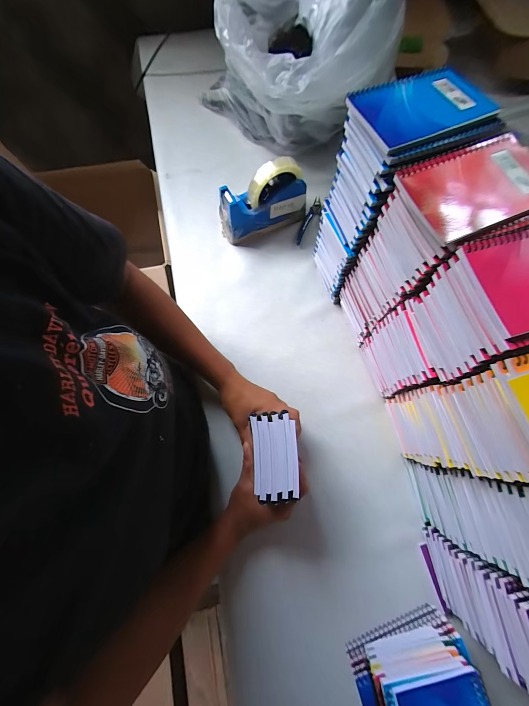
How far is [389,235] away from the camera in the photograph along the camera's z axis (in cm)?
30.5

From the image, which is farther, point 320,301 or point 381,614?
point 320,301

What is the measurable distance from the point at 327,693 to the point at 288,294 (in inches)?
22.27

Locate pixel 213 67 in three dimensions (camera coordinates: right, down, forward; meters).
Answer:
(-0.120, -0.673, 0.643)

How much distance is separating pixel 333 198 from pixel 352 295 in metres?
0.142

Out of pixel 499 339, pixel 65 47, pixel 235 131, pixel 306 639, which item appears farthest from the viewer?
pixel 65 47

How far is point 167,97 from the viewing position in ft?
2.208

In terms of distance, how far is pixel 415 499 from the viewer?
40.1 cm

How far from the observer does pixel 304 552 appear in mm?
377

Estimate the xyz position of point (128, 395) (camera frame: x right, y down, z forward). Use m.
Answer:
(-0.106, 0.033, 0.212)

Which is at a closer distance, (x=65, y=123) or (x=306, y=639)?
(x=306, y=639)

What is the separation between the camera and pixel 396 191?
0.889 ft

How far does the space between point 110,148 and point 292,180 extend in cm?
86.0

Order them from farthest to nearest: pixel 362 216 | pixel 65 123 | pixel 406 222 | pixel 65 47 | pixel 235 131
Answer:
pixel 65 123, pixel 65 47, pixel 235 131, pixel 362 216, pixel 406 222

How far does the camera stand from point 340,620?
359 millimetres

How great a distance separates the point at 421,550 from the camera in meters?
0.384

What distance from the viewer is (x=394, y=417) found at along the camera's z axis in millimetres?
432

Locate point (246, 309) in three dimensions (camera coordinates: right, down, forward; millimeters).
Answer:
(-33, -80, 494)

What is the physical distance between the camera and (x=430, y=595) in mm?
364

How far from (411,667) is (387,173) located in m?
0.490

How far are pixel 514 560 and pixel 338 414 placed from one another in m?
0.237

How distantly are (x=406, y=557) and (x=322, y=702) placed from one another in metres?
0.204

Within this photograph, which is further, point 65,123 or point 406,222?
point 65,123
